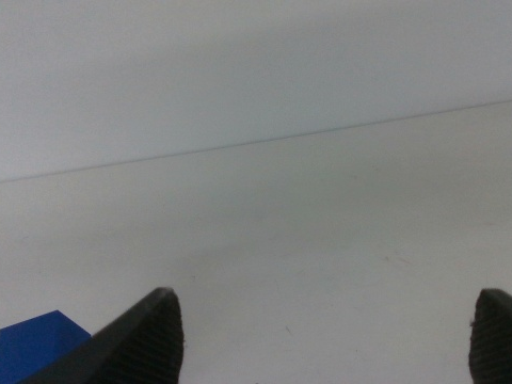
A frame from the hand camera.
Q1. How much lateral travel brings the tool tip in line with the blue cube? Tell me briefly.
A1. Roughly 217 mm left for the blue cube.

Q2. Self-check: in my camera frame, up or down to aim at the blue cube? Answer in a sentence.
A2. Camera frame says down.

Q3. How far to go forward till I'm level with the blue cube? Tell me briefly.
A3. 216 mm more.

